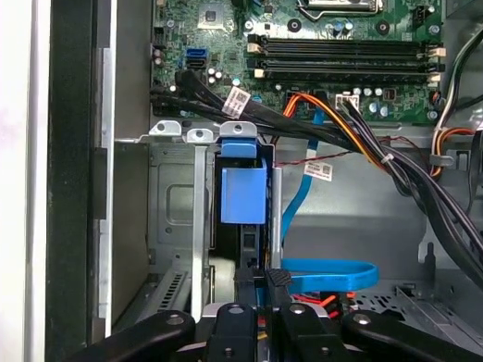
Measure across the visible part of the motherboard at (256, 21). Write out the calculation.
Physical span ≈ 24.7 cm
Edges: (154, 21), (440, 21)
Span in pixels = 440 − 154 = 286 px
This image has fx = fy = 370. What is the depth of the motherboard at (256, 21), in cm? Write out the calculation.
Distance from the camera = focal length × physical span ÷ span in pixels = 370 × 24.7 ÷ 286 = 32.0 cm
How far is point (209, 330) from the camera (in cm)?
10.8
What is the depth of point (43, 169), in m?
0.34
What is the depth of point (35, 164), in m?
0.34
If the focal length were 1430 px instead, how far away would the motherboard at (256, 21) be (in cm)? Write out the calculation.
Distance from the camera = focal length × physical span ÷ span in pixels = 1430 × 24.7 ÷ 286 = 123.5 cm
